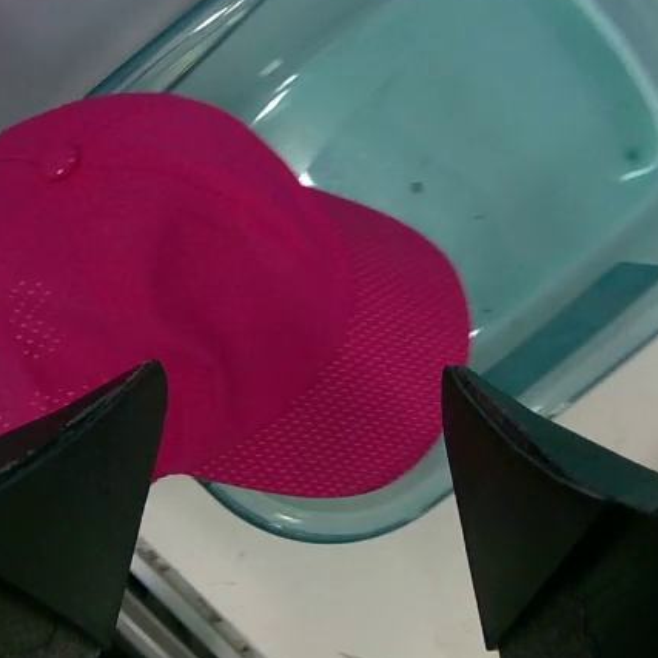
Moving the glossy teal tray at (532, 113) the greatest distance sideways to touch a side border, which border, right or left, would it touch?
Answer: Left
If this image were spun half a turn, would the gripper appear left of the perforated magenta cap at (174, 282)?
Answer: Yes
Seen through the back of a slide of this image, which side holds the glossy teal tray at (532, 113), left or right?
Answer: Left
